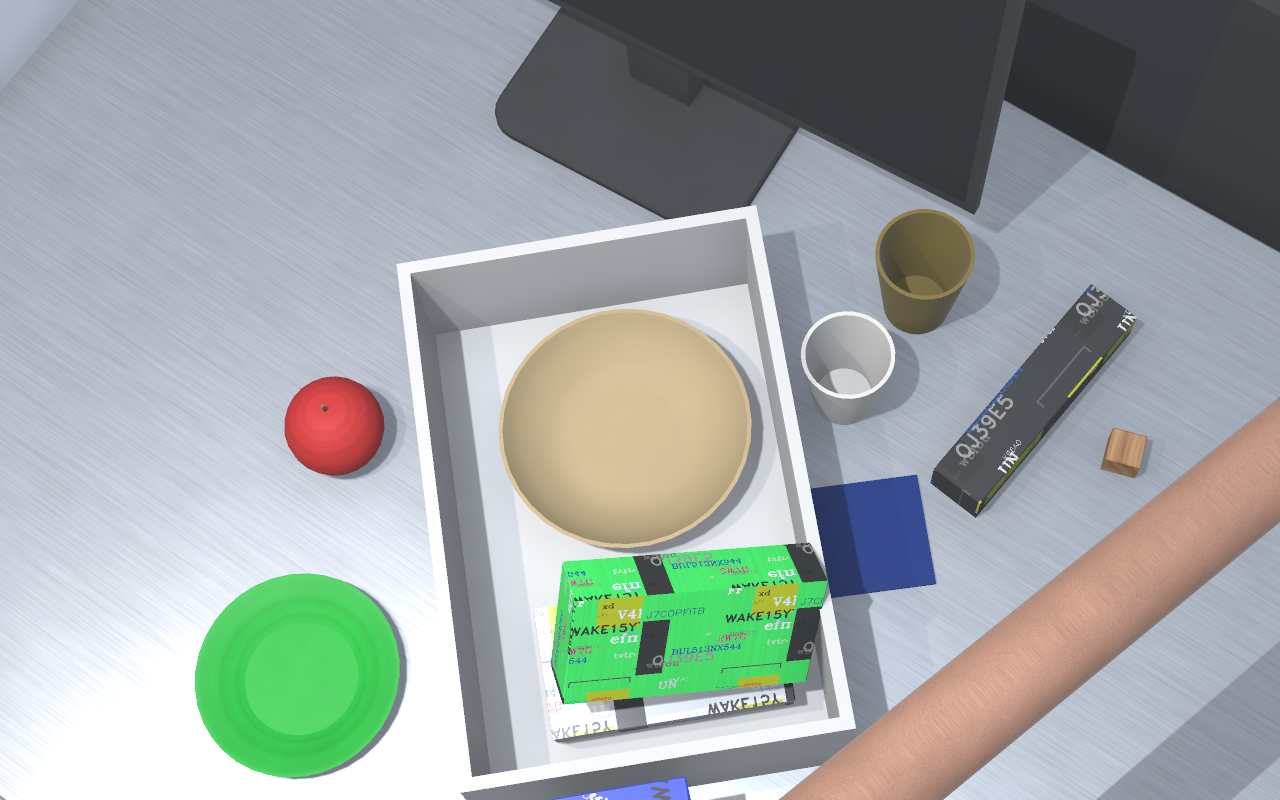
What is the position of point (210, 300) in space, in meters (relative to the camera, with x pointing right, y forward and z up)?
(-0.334, 1.575, 0.077)

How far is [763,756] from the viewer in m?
1.355

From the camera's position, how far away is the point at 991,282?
1.541 meters

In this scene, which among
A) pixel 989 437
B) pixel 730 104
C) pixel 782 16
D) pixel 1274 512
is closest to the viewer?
pixel 1274 512

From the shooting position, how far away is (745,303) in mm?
1544

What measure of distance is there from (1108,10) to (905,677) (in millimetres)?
497

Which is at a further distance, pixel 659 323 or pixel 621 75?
pixel 621 75

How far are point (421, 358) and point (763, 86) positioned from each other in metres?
0.318

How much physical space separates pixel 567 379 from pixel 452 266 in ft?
0.448

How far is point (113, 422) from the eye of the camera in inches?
60.81

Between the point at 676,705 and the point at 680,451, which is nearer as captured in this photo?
the point at 676,705

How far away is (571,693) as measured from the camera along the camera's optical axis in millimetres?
1329

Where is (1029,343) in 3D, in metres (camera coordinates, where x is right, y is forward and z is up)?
(0.293, 1.522, 0.042)

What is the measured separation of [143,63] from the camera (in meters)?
1.652

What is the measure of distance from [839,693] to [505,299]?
0.400 meters

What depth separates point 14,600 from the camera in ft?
4.922

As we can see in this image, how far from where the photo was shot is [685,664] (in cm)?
133.9
